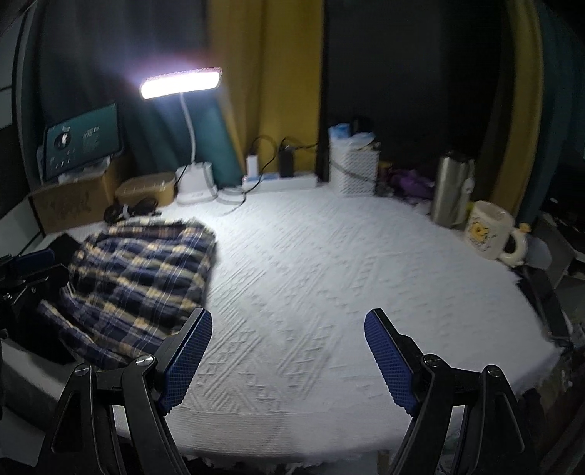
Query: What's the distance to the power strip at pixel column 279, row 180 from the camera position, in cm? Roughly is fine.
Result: approx. 59 cm
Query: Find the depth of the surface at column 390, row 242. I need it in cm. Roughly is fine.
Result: approx. 40 cm
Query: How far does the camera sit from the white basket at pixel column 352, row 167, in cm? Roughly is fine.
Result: approx. 52 cm
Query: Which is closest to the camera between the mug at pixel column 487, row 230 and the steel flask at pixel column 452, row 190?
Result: the mug
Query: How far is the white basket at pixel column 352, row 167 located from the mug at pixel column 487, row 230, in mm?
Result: approx. 327 mm
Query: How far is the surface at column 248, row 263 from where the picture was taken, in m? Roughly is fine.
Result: approx. 0.35 m
